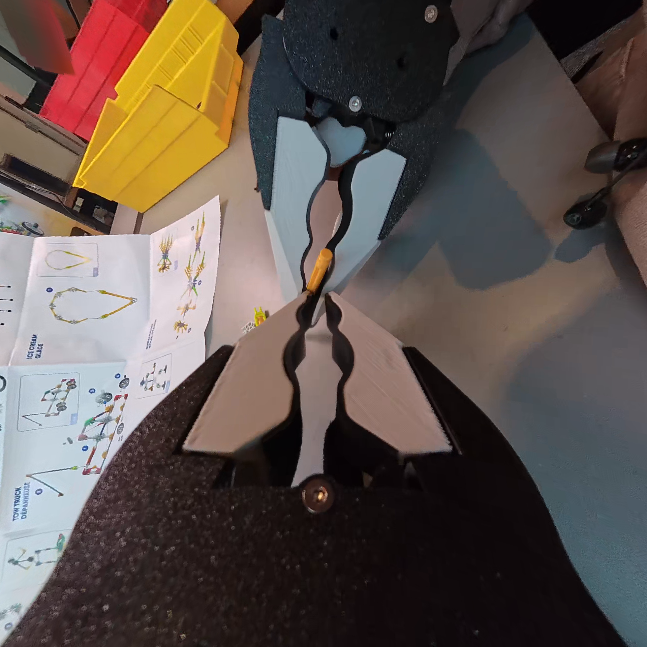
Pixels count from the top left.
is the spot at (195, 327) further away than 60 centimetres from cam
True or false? false
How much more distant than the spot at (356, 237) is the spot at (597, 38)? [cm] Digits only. 6.8
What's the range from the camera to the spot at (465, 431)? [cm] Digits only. 6.8
